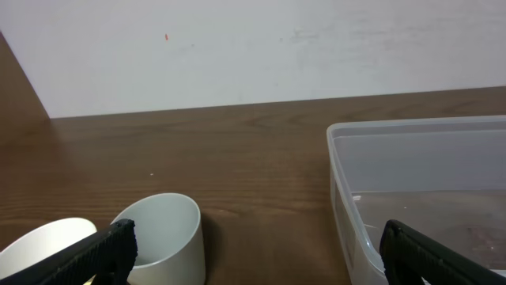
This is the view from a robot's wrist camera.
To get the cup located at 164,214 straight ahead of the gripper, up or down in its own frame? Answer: Go down.
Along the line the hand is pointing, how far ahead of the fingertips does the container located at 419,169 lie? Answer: 19.3 centimeters from the fingertips.
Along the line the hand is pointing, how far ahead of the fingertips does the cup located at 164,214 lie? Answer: 12.3 centimeters from the fingertips.
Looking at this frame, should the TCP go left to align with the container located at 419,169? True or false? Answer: False
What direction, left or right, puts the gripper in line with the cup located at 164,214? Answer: My answer: left.
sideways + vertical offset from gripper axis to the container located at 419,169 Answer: Shift 20.0 centimeters right and 9.2 centimeters down.
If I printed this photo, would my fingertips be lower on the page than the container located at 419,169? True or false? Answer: True.
